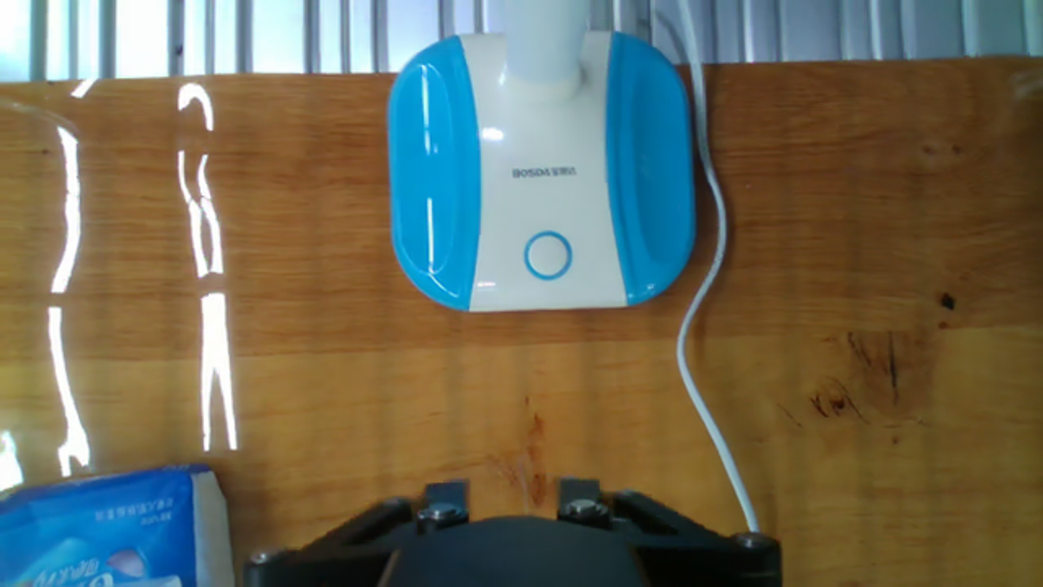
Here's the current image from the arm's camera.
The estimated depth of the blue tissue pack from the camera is 35.8 cm.
